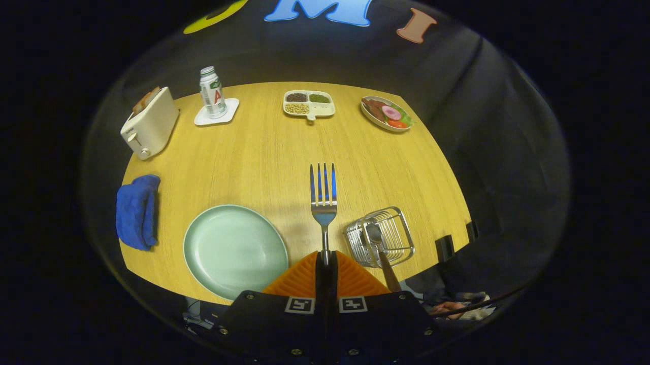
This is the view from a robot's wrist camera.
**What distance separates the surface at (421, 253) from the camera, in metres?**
Around 0.317 metres.

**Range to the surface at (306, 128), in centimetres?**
Around 42.2 centimetres.

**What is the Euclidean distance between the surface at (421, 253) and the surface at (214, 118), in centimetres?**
Around 69.8 centimetres.

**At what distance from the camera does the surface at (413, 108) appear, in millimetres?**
Around 749 millimetres.

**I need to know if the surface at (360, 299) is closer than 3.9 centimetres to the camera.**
Nope.

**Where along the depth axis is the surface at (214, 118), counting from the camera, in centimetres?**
Around 34.8 centimetres.

